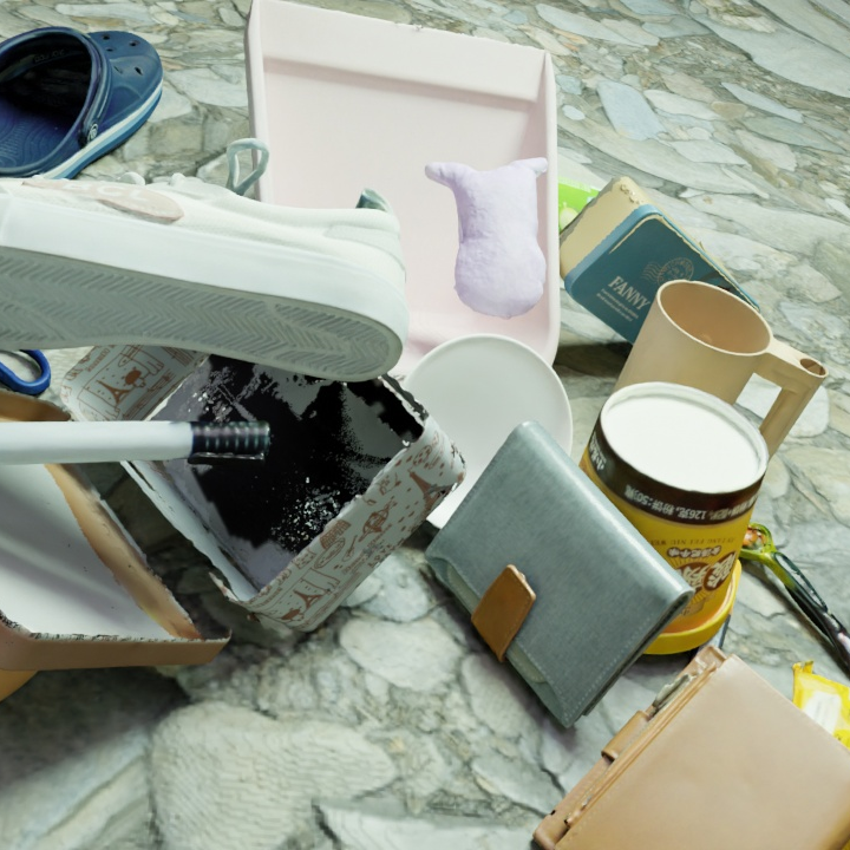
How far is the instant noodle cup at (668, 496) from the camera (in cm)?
61.1
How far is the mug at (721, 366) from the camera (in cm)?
75.1
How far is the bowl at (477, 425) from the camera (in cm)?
65.4
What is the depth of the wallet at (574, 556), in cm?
56.5
